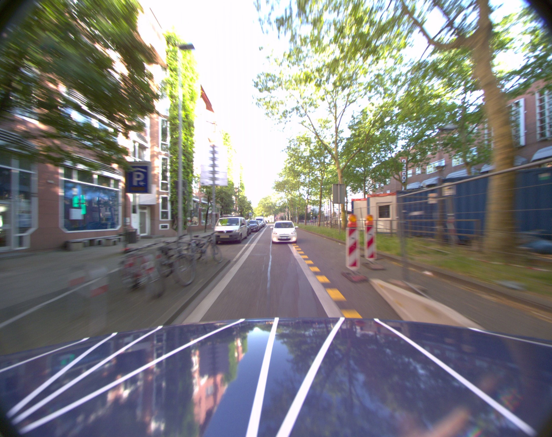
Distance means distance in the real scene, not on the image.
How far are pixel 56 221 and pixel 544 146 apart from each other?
4482 cm

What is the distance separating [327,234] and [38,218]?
697 inches

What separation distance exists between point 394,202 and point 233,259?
11.0 metres

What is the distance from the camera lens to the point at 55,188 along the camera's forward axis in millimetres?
9873

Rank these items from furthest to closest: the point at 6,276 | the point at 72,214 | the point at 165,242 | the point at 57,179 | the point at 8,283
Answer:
1. the point at 165,242
2. the point at 72,214
3. the point at 57,179
4. the point at 6,276
5. the point at 8,283

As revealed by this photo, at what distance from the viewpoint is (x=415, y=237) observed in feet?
28.7

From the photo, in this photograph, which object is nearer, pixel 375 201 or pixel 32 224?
pixel 32 224

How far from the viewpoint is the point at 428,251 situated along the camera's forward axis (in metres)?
7.78

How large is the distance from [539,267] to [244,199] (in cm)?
4858

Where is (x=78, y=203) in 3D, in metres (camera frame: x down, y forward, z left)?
(-1.03, 11.27, 11.55)

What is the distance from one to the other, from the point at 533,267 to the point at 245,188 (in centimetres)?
5708

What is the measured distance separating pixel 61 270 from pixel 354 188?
4778 cm

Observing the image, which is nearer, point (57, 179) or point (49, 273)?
point (49, 273)

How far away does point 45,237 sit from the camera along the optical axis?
9.42 metres

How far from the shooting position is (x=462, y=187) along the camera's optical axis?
7.29 meters

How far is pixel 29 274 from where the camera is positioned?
20.2 feet

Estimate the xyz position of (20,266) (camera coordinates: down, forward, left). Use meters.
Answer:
(1.70, 7.17, 9.49)

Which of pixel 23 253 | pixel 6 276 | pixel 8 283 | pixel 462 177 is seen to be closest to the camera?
pixel 8 283

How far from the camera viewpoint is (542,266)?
5.06 metres

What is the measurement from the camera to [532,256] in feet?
17.3

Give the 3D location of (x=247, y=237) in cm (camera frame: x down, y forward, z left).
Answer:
(144, 1701, 261)

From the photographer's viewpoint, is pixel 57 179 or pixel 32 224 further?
pixel 57 179

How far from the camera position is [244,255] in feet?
31.1
